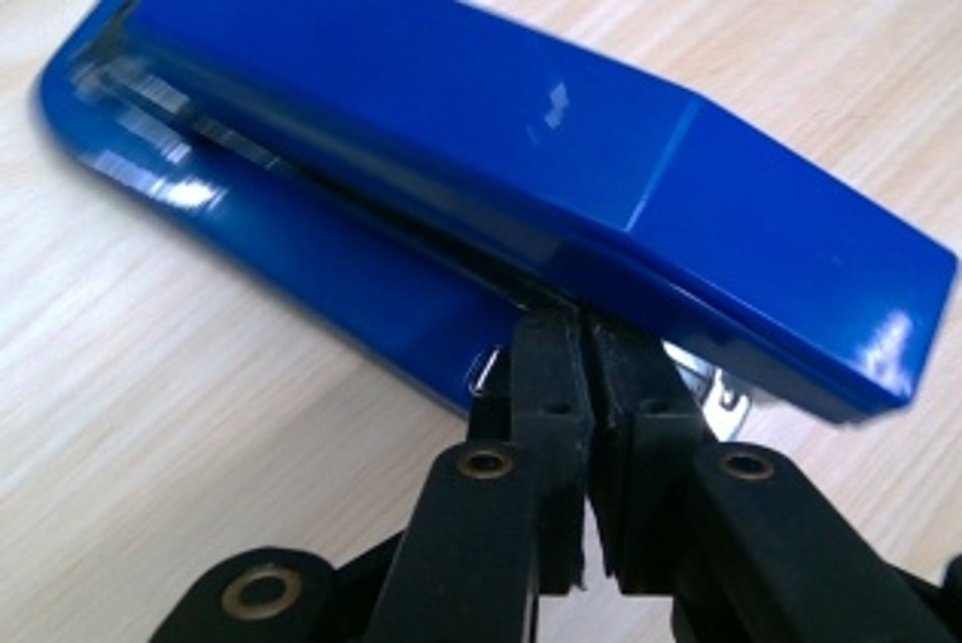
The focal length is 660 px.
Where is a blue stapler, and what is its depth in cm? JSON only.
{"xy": [449, 175], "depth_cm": 9.7}
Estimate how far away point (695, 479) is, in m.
0.07
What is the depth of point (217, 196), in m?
0.12
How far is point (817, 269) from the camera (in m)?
0.09
